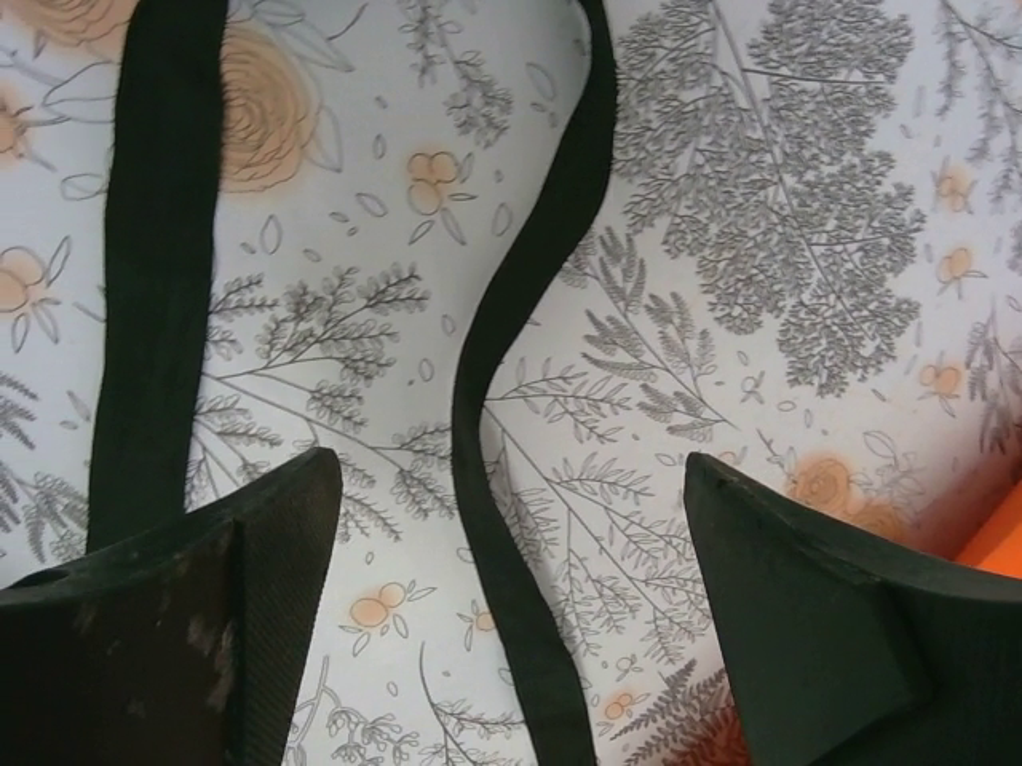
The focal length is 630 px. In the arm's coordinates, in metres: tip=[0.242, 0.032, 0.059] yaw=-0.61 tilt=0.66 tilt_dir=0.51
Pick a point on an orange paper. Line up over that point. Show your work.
Orange paper: at (994, 535)
Going straight down, the gripper lands at: (460, 402)
Error right in the picture ~ 0.203 m
Error up in the picture ~ -0.065 m
Picture right, in the arm's axes = (cos(yaw), sin(yaw)) = (cos(-0.61), sin(-0.61)) = (0.820, -0.573)
Picture up, in the arm's axes = (-sin(yaw), cos(yaw)) = (0.573, 0.820)
Move = error right * picture right + error up * picture up = 0.203 * (0.820, -0.573) + (-0.065) * (0.573, 0.820) = (0.129, -0.170) m
Target = tip + move = (0.242, 0.032) + (0.129, -0.170) = (0.371, -0.138) m
Length of the move = sqrt(0.129**2 + (-0.170)**2) = 0.213 m
Lined up before moving (within 0.02 m)? 0.213 >= 0.02, so no
